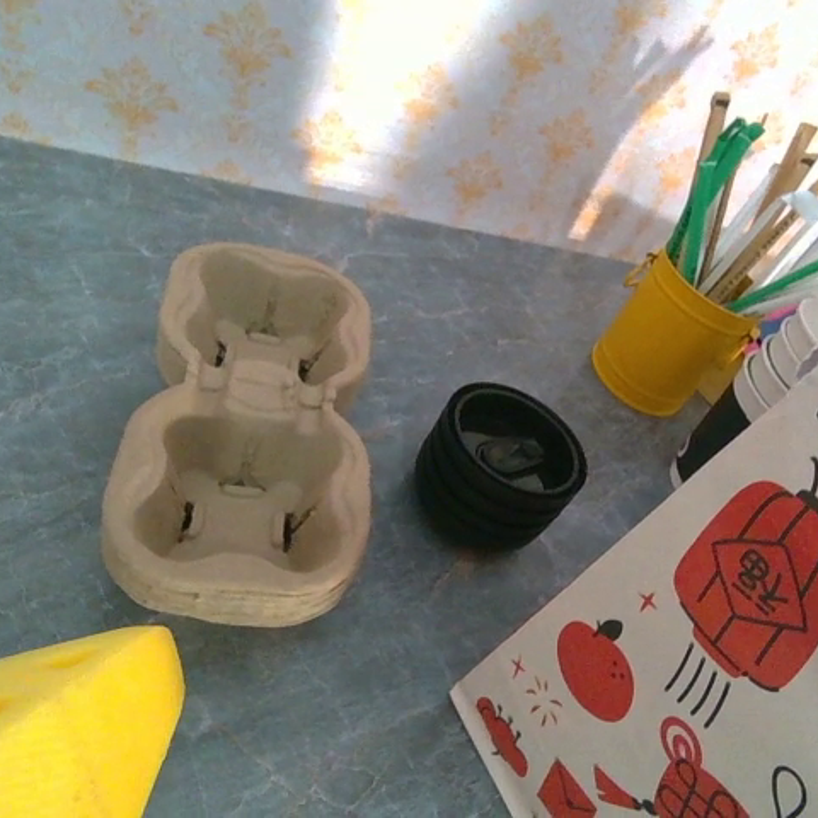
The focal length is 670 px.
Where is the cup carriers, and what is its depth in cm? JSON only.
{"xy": [247, 452], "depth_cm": 32.1}
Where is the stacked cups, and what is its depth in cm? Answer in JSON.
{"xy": [794, 341], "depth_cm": 41.3}
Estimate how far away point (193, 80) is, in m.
0.493
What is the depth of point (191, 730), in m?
0.278
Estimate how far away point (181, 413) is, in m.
0.297
